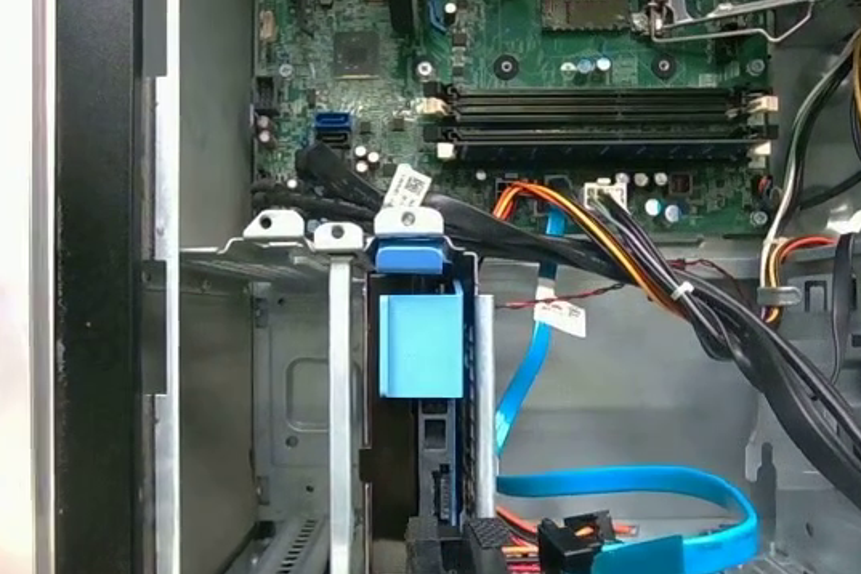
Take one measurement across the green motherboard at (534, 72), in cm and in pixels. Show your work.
Real span ≈ 24.1 cm
Opposite edges: (257, 72), (765, 72)
Span in the image = 765 - 257 = 508 px
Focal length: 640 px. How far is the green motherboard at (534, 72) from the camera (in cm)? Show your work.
Distance = focal length × real span / span in the image = 640 × 24.1 / 508 = 30.4 cm
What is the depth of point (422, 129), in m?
0.285
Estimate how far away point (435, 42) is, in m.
0.303
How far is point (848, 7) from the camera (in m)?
0.269
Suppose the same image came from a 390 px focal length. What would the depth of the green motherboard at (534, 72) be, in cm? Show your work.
Distance = focal length × real span / span in the image = 390 × 24.1 / 508 = 18.5 cm
